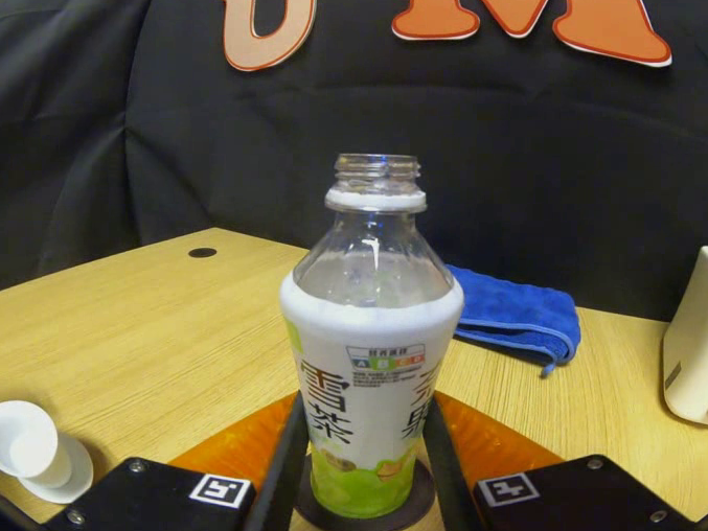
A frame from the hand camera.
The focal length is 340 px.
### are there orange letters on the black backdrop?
yes, there are

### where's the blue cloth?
it's on the table, behind the bottle.

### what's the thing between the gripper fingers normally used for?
holding a drink

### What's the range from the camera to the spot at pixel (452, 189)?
0.421m

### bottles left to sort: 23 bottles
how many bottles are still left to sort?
there are 23 bottles left to sort.

